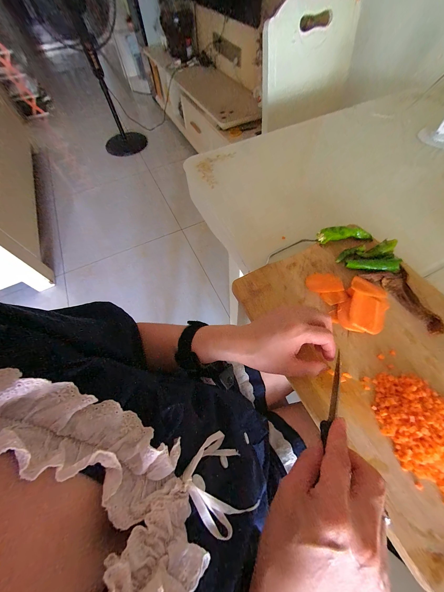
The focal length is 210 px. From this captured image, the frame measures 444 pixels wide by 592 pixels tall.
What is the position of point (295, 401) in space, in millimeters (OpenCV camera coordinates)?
(181, 260, 516)

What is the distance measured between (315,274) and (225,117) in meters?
1.564

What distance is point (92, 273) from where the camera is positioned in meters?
1.421

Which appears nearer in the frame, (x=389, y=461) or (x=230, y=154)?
(x=389, y=461)

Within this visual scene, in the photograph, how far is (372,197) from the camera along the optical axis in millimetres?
676

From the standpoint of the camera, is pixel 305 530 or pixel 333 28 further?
pixel 333 28

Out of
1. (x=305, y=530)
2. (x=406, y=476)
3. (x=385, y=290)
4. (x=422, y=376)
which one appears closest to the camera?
(x=305, y=530)

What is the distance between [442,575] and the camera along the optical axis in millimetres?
175

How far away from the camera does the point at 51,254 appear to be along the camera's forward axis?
4.611ft

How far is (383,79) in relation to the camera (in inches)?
28.61

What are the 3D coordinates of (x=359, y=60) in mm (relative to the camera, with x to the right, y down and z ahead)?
(500, -859, 761)

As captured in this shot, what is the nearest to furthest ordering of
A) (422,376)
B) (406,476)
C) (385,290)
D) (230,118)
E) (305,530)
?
1. (305,530)
2. (406,476)
3. (422,376)
4. (385,290)
5. (230,118)

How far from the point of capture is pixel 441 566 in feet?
0.583

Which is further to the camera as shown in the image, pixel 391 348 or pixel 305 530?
pixel 391 348

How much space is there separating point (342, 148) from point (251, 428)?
78.4 centimetres

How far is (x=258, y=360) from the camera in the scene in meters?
0.230

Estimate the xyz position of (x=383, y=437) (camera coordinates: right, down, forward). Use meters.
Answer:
(0.169, 0.148, 0.218)

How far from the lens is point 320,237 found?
1.091 ft

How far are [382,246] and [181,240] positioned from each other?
4.113 feet

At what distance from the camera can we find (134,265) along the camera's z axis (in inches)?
56.71

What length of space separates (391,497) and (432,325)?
7.87 inches

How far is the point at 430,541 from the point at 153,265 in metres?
1.472

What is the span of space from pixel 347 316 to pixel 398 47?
1.006m
